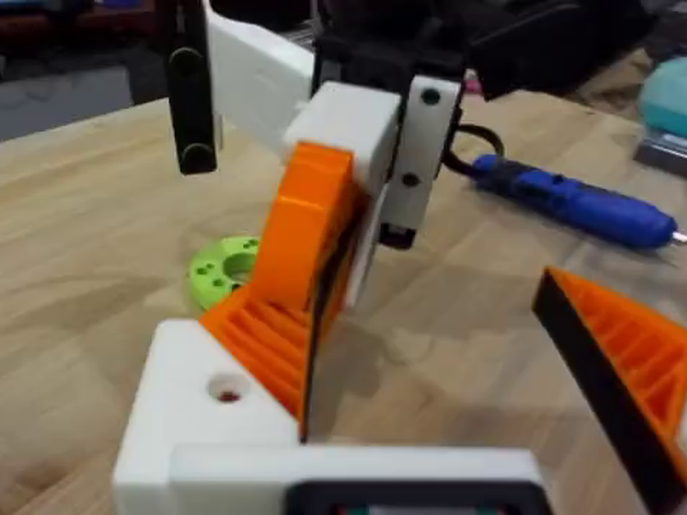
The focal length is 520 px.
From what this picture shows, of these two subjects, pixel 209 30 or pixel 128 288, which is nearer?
pixel 209 30

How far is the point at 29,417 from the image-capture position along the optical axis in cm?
30.1

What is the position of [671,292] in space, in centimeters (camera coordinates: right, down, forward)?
(29.9, 3.2, 50.6)

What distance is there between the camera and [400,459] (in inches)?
3.43

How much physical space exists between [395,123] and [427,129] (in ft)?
0.047

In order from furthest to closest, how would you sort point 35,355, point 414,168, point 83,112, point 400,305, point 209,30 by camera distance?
point 83,112 → point 400,305 → point 35,355 → point 209,30 → point 414,168

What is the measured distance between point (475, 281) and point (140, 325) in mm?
287

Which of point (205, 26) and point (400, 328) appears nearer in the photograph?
point (205, 26)

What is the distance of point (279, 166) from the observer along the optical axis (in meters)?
0.595

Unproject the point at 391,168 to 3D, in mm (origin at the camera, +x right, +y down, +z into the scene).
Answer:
(21, -39, 232)

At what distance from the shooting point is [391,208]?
241 millimetres

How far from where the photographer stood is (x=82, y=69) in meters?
1.418

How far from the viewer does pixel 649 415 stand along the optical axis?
0.123 m

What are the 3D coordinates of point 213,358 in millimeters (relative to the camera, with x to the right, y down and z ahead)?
(-29, 23, 115)

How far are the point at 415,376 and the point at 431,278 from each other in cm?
11.8

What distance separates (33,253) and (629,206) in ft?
1.811

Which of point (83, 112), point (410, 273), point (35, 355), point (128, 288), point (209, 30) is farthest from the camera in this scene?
point (83, 112)

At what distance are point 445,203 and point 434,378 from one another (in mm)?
251

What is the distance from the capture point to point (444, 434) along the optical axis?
13.52 inches

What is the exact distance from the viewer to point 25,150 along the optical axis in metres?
0.544

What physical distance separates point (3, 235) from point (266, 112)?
0.301 meters

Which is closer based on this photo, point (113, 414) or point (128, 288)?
point (113, 414)

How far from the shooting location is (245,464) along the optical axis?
8.8 cm
